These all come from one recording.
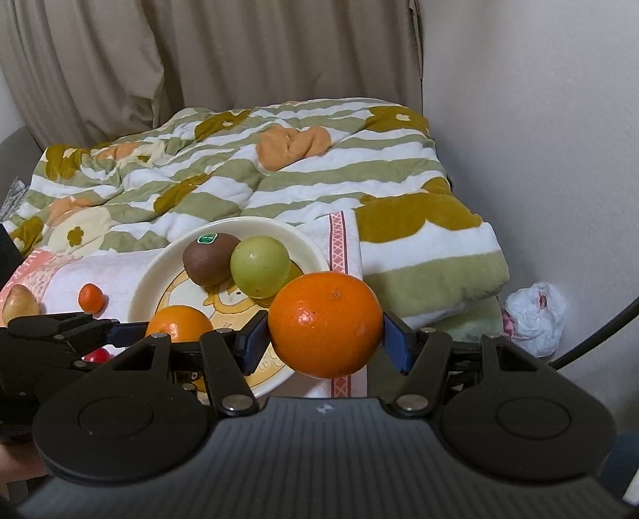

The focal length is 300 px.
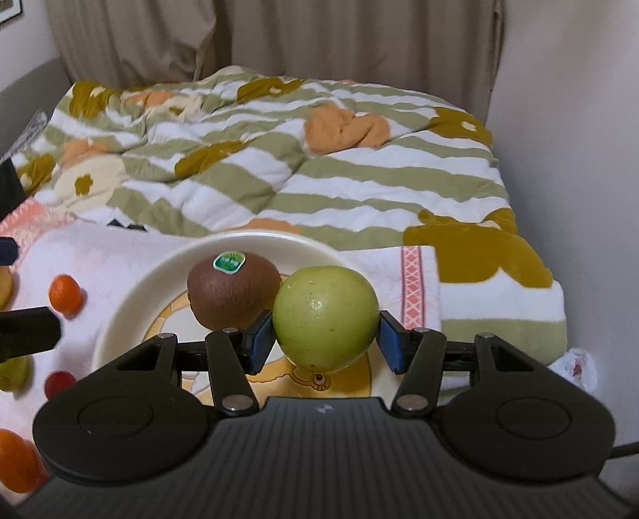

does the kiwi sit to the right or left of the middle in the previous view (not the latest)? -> left
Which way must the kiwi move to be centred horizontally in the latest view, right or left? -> right
